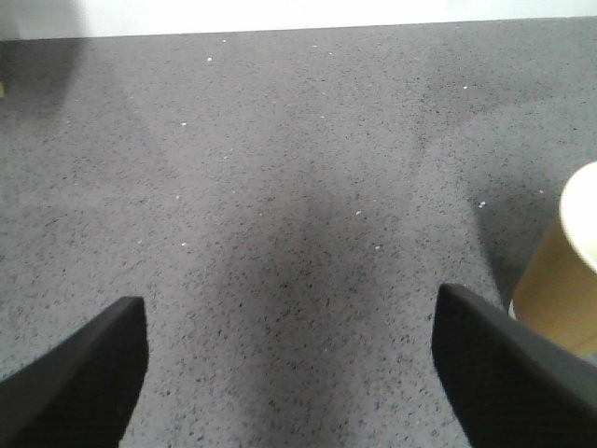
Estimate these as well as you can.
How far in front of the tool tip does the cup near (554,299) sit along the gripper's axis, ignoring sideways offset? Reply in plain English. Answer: Only counting the approach direction, the cup near (554,299) is forward of the fingertip plane by 14.1 centimeters.
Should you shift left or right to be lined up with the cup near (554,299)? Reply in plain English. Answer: To grasp the cup near (554,299), the jaws have to slide right.
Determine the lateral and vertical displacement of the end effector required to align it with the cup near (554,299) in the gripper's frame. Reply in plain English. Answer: Aligning the claw with the cup near (554,299) in the gripper's frame takes 16.8 centimeters to the right and 8.8 centimeters down.
